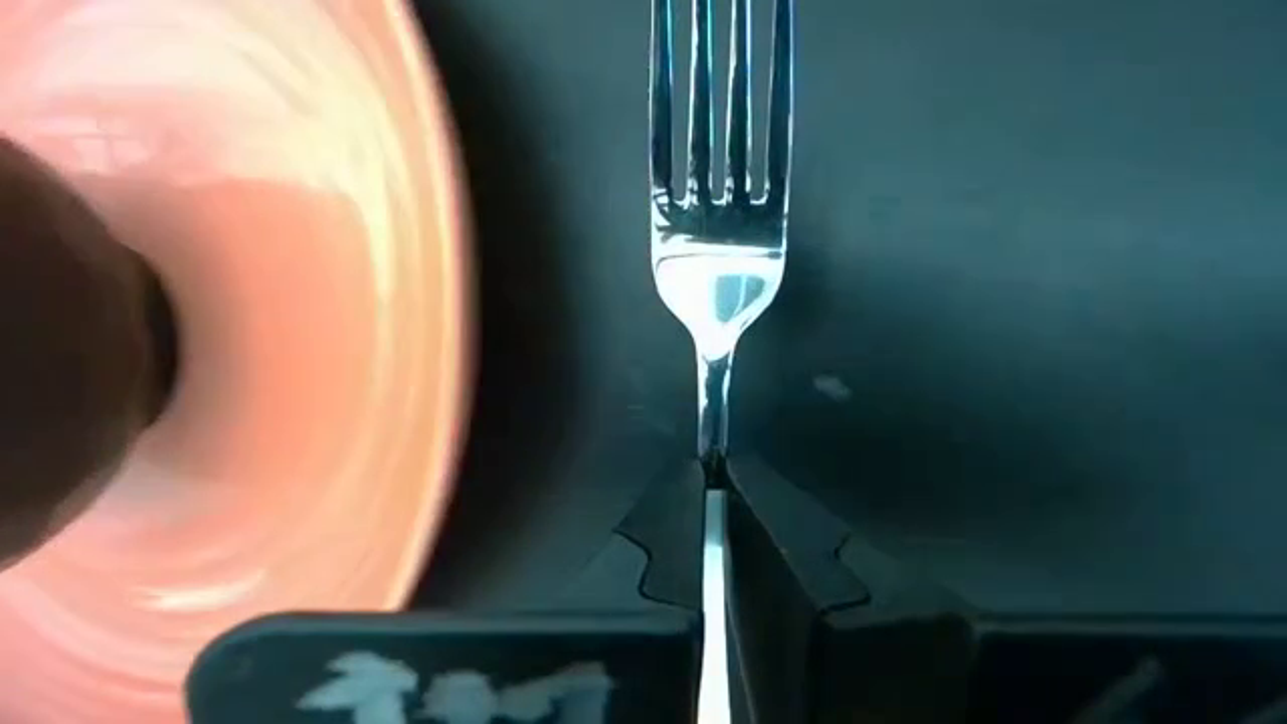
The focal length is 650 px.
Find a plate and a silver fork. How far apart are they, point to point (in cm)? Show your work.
Plate: pixel (238, 121), depth ≈ 16.2 cm
Silver fork: pixel (716, 234), depth ≈ 11.5 cm
Gap in the image plane ≈ 12.2 cm
Depth gap = 16.2 − 11.5 = 4.7 cm
Distance = √(gap in the image plane² + depth gap²) = √(12.2² + 4.7²) = 13.1 cm
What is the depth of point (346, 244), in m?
0.152
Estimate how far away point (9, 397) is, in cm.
11.5
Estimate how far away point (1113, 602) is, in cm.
12.3
